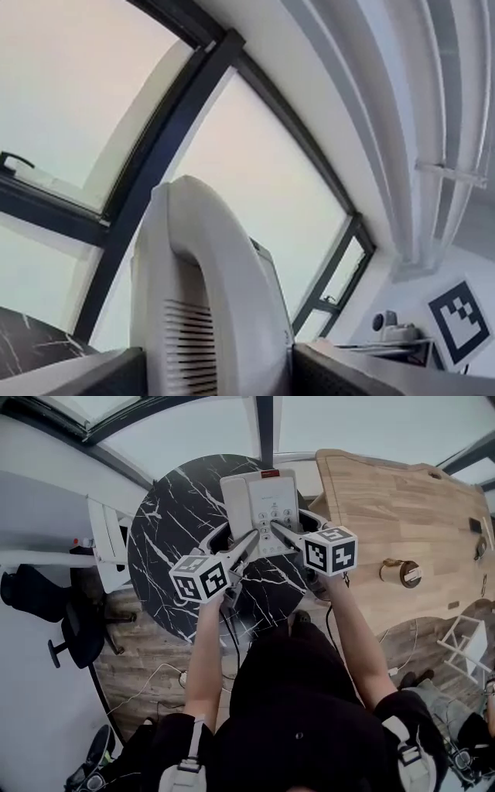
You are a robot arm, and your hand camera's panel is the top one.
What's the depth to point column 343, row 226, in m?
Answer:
1.795
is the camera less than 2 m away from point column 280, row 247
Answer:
Yes.
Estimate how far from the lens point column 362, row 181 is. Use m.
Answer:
1.332
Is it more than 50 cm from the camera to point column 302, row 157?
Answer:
Yes.
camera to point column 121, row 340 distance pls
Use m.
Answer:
0.771
